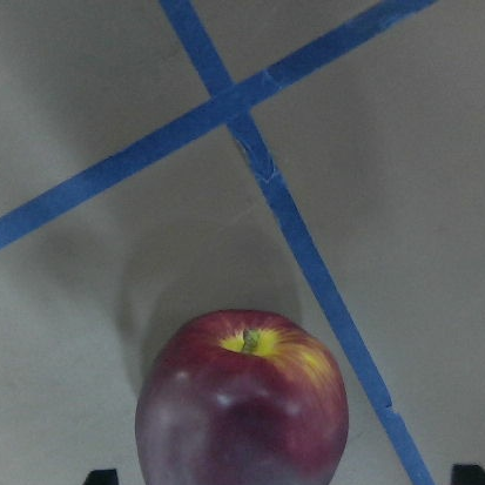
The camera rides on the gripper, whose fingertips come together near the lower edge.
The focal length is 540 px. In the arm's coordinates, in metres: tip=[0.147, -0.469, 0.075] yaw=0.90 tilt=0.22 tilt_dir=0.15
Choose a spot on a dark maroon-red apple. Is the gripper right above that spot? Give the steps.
Dark maroon-red apple: at (242, 422)
Where the gripper would land: (265, 437)
Error right in the image: about -0.007 m
Error up in the image: about 0.006 m
Image right, in the arm's axes = (cos(yaw), sin(yaw)) = (cos(0.90), sin(0.90)) = (0.622, 0.783)
Image up, in the arm's axes = (-sin(yaw), cos(yaw)) = (-0.783, 0.622)
Move = error right * image right + error up * image up = -0.007 * (0.622, 0.783) + 0.006 * (-0.783, 0.622) = (-0.009, -0.002) m
Target = tip + move = (0.147, -0.469) + (-0.009, -0.002) = (0.138, -0.471) m
Distance to move = sqrt((-0.009)^2 + (-0.002)^2) = 0.009 m
Lined up (within 0.02 m)? 0.009 < 0.02, so yes
